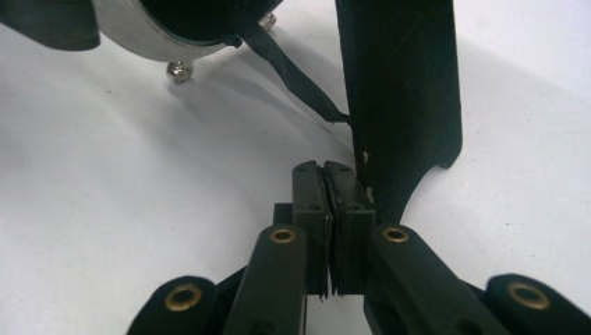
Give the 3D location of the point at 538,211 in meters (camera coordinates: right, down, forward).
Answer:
(0.099, 0.018, 0.122)

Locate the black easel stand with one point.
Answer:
[400, 105]

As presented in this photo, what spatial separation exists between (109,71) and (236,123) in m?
0.07

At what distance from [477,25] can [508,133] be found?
85mm

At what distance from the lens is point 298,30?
17.4 centimetres

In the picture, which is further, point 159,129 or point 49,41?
point 159,129

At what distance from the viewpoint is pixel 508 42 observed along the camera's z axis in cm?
18.0

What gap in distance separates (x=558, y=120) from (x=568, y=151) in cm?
1.9

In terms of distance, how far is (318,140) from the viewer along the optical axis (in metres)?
0.13

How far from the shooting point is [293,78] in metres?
0.14

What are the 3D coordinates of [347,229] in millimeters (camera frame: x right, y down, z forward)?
(13, 15, 72)

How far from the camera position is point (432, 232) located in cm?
11.4

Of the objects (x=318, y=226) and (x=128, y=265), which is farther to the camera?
(x=128, y=265)

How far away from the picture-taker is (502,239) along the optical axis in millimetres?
114

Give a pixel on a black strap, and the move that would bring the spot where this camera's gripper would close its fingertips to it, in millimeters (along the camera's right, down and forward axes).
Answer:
[293,69], offset (-10, -54, 33)

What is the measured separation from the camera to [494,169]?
131mm

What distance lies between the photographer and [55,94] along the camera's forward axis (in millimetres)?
138

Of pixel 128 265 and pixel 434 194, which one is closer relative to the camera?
pixel 128 265
